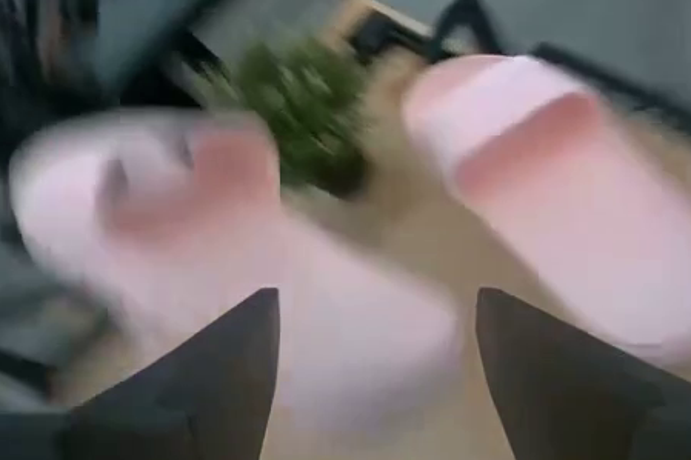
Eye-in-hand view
Should a hand pushing the potted plant toward the gripper rest on its left side, camera's view? -> yes
From the camera's view, which side of the potted plant should I push, right or left, to slide it toward the slide? -> right
Answer false or true: in the wrist camera view, the gripper is to the left of the slide. -> false
If the items were listed from top to bottom as they appear in the image, would the potted plant come after the slide? -> no
